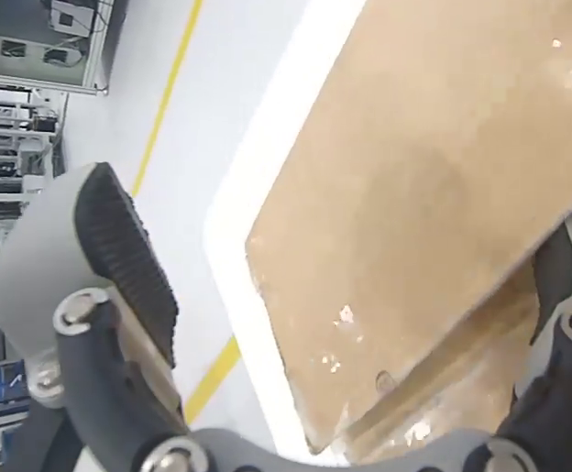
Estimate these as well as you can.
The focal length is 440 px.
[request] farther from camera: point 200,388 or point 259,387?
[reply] Point 200,388
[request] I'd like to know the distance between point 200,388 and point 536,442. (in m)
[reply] Approx. 2.310 m
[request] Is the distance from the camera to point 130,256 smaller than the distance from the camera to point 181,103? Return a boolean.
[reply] True
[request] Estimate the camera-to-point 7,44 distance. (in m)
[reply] Approx. 3.007 m
